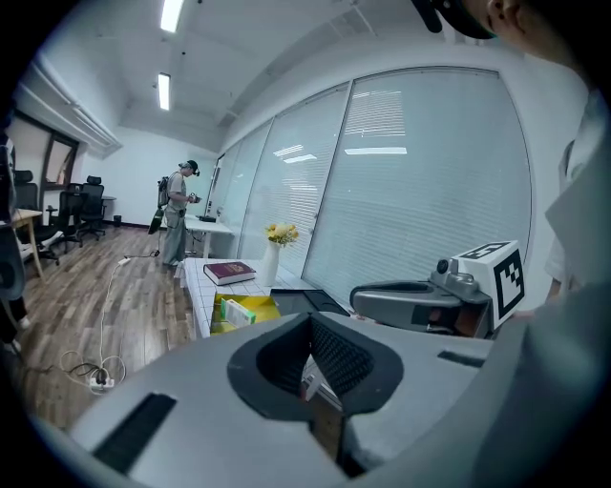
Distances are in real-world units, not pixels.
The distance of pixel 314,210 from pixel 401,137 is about 27 in.
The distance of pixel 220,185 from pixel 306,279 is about 123 in.
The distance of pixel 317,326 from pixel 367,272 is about 26 in.
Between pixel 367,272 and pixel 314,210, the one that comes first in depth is pixel 367,272.
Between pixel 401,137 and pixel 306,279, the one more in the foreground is pixel 401,137.
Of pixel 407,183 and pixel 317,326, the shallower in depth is pixel 317,326.
